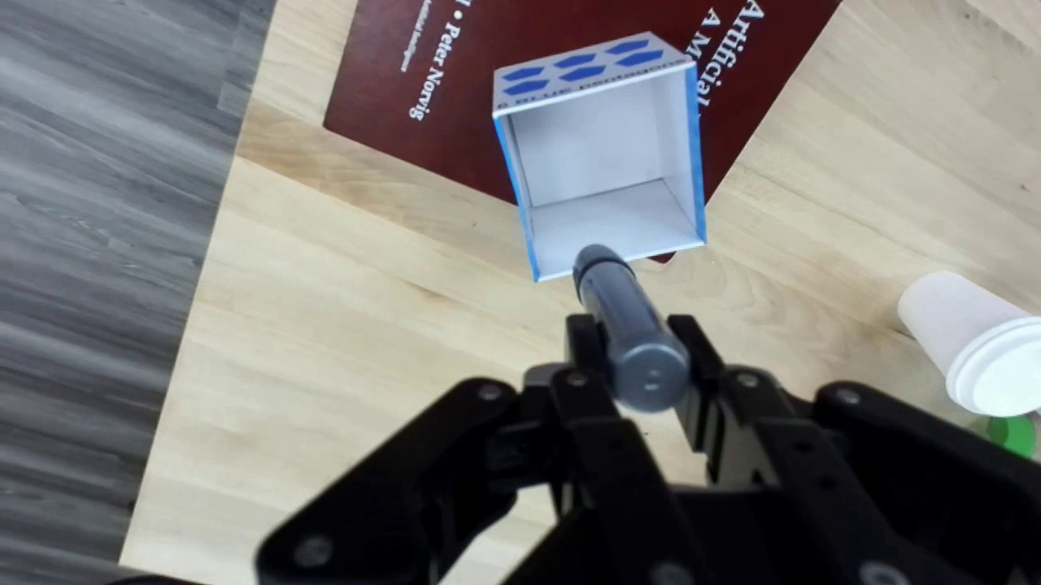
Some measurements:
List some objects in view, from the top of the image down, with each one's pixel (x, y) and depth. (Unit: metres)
- dark red book: [414, 81]; 0.343 m
- open white box: [600, 143]; 0.360 m
- white paper cup: [986, 348]; 0.396 m

